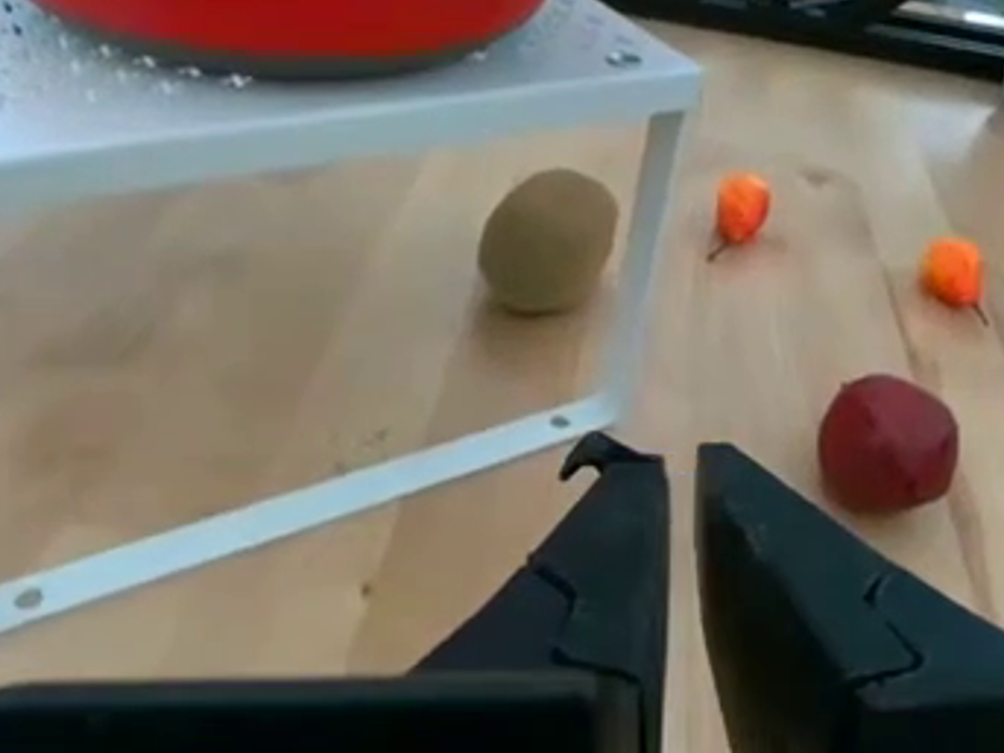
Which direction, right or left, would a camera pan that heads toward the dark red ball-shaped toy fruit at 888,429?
right
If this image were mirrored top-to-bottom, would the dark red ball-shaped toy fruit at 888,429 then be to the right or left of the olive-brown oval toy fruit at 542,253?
right
